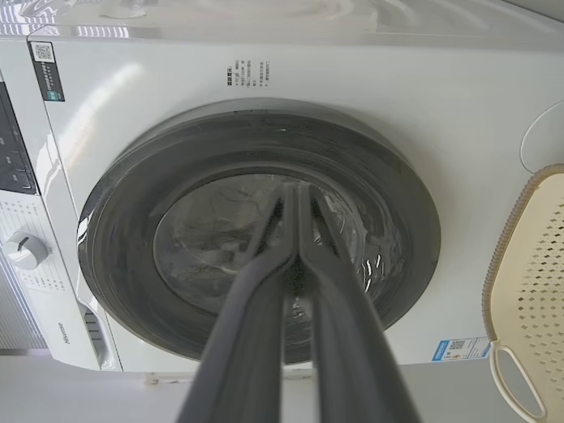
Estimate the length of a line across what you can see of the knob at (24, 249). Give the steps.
Physical size ≈ 5.3 cm
Edge pixels: (11, 237), (39, 264)
Size in pixels = √((39 − 11)² + (264 − 237)²) = 39 px
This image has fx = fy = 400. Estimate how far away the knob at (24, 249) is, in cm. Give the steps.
Distance from the camera = focal length × physical size / size in pixels = 400 × 5.3 / 39 = 54.4 cm
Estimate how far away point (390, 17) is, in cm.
54.7
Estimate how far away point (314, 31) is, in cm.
46.4
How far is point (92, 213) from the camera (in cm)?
45.2
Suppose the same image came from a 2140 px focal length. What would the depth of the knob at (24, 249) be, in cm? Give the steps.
Distance from the camera = focal length × physical size / size in pixels = 2140 × 5.3 / 39 = 290.8 cm
